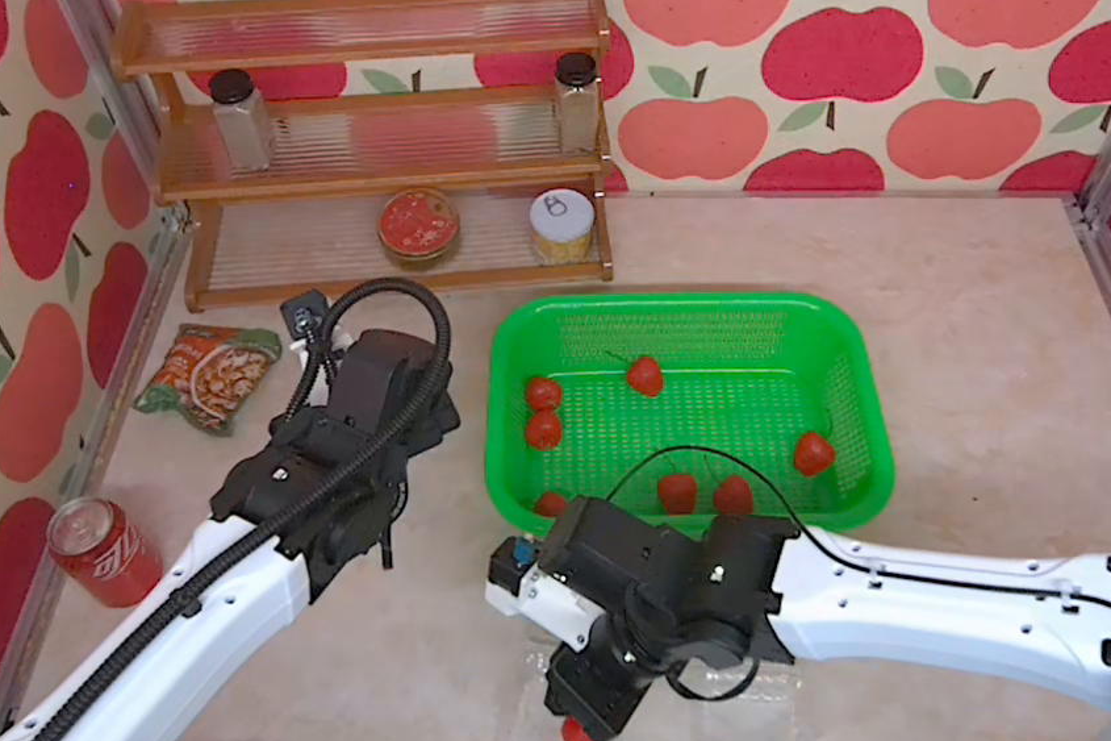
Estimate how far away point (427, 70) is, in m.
1.132
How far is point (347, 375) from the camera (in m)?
0.600
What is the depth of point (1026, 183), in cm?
125.5
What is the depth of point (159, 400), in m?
1.014
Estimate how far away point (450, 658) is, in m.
0.866
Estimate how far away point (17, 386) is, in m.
0.920
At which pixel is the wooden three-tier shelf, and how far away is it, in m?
(380, 138), 1.184 m
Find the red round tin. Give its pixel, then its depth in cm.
(416, 229), 114.0 cm
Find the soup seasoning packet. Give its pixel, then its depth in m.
(211, 374), 1.042 m
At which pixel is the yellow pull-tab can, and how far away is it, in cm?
(563, 221), 112.5 cm
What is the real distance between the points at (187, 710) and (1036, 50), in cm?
107.3
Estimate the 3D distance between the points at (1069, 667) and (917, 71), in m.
0.828
